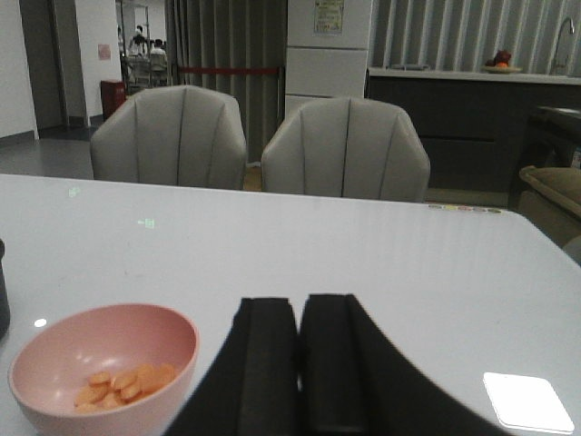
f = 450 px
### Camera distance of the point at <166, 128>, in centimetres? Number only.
136.1

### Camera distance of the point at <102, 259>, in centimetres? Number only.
61.7

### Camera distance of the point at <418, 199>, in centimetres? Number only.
114.8

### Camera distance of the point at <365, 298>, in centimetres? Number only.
53.6

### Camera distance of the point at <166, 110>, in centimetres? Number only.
136.1

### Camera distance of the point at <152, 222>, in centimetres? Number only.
75.1

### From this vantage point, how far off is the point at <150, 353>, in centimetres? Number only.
39.0

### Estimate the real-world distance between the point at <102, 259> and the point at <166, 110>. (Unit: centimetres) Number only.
83.6

